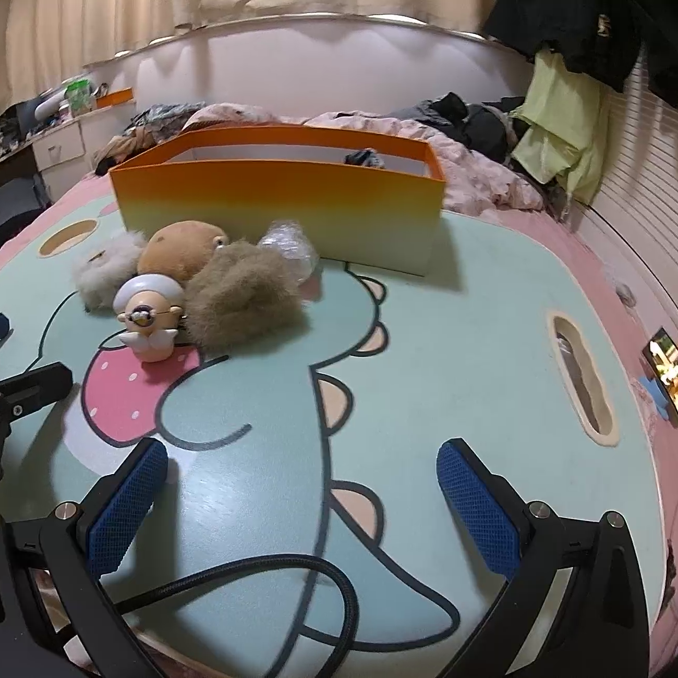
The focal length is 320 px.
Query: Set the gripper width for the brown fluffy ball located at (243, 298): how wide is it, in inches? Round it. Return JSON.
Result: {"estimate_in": 2}
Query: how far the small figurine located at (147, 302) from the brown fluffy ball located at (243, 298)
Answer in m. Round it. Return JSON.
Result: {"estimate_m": 0.04}
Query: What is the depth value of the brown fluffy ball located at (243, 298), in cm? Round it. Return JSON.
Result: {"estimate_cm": 14}
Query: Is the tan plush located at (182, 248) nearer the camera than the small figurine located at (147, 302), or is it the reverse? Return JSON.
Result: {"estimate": "small figurine"}
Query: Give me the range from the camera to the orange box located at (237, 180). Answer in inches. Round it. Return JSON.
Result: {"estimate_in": 7}
